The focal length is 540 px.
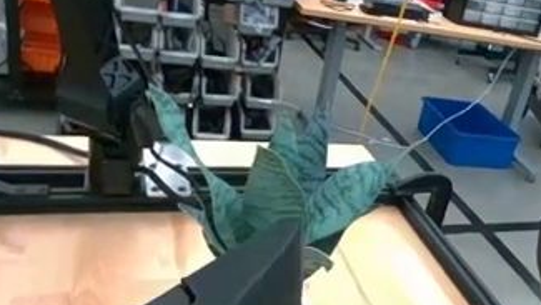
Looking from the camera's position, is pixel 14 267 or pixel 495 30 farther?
pixel 495 30

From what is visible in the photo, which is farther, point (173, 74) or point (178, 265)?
point (173, 74)

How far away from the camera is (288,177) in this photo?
331mm

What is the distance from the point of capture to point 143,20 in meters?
2.127

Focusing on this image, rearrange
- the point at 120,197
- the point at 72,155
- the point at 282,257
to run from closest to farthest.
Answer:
the point at 282,257 < the point at 120,197 < the point at 72,155

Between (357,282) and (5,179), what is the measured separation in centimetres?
39.3

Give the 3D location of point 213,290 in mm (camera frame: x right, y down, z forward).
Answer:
(-7, 18, 74)

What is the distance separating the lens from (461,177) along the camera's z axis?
2590mm

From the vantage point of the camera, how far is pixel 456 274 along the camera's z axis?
0.582 metres

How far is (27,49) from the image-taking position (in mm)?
2463

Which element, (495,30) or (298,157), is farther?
(495,30)

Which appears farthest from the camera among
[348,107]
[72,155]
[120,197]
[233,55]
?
[348,107]

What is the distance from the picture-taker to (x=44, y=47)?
2.463 m

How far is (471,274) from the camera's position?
0.576m

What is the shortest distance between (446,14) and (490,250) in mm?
1100

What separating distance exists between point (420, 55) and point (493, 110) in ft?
4.069

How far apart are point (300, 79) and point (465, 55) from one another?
1.942 metres

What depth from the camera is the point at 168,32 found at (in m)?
2.184

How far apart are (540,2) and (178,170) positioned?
2.335 m

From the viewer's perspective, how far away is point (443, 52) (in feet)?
14.905

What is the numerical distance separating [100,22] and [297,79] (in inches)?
113.88

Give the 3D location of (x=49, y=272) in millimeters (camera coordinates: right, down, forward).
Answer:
(-199, 110, 537)

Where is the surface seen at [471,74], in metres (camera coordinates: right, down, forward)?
(1.599, -0.624, 4.058)
